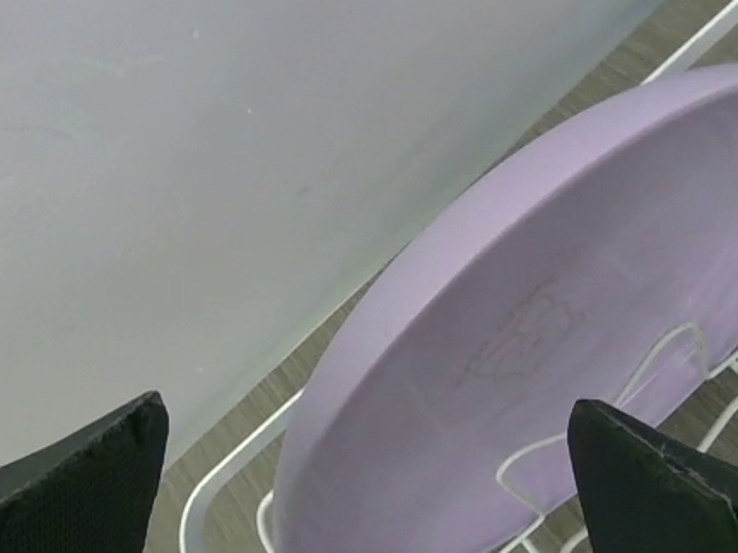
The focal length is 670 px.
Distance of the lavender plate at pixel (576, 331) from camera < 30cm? yes
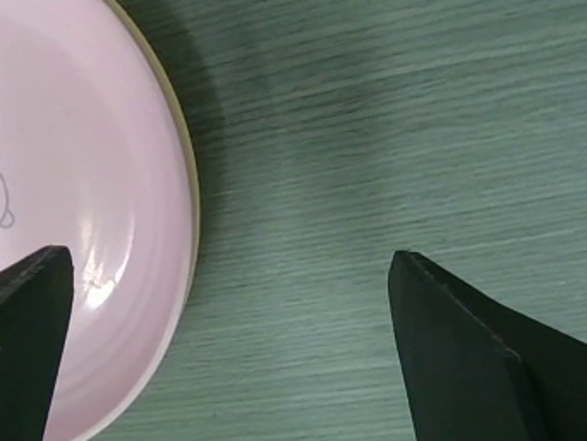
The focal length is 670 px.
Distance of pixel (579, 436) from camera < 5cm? no
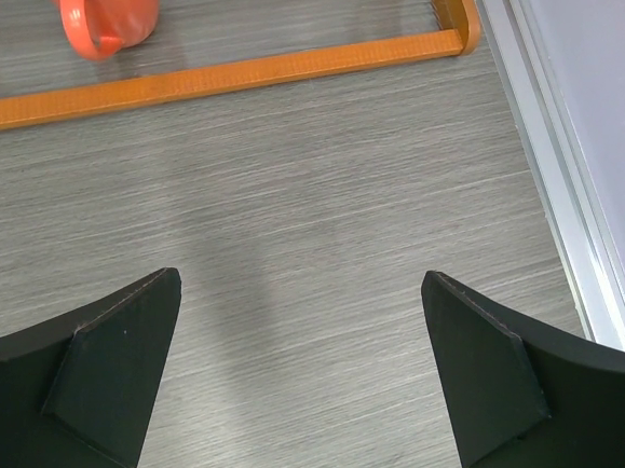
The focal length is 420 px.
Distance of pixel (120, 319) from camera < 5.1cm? no
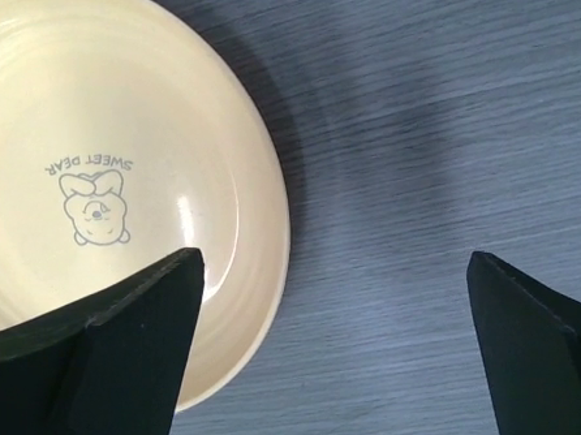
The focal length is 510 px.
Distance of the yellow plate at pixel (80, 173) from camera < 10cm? no
